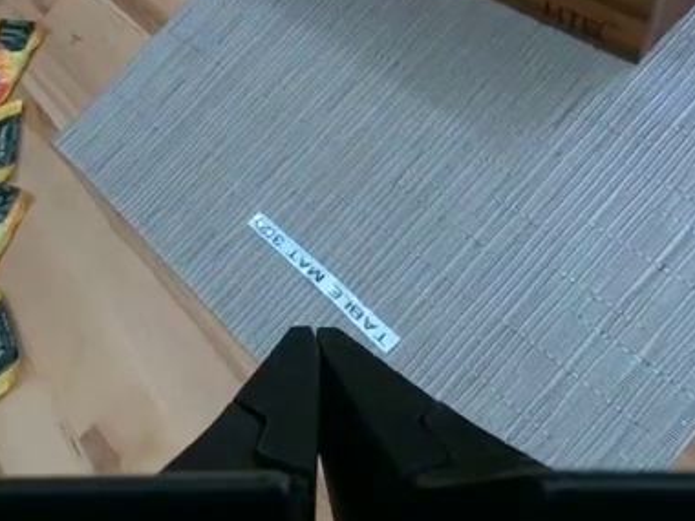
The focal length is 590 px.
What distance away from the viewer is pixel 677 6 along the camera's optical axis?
10.77 inches

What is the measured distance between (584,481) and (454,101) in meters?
0.281

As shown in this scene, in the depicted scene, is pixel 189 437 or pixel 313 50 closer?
pixel 189 437

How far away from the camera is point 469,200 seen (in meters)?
0.279

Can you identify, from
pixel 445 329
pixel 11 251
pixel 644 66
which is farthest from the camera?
pixel 11 251

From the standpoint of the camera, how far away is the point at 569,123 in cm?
28.1

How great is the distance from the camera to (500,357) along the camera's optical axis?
9.83 inches

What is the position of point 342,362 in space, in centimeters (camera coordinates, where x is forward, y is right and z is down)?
(8.8, -0.1, 1.5)

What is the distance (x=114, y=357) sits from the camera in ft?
0.968

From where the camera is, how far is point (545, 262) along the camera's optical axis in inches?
10.23

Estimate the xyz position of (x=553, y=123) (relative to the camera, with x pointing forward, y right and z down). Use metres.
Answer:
(0.283, 0.092, -0.062)

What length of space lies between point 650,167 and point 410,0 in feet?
0.506

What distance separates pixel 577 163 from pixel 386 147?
3.38 inches

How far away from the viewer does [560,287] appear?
25.4 cm

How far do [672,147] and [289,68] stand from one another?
0.193 m

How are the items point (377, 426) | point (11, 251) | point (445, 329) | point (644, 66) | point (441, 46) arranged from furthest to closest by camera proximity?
point (11, 251), point (441, 46), point (644, 66), point (445, 329), point (377, 426)

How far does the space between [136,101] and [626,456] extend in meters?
0.319

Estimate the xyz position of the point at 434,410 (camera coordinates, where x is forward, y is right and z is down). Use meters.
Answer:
(0.075, 0.010, 0.018)

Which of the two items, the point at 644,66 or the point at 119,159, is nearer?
the point at 644,66

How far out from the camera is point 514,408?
0.241m

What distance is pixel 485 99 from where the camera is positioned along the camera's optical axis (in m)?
0.297

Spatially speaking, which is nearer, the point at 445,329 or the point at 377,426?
the point at 377,426

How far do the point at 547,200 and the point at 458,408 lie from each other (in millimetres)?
98
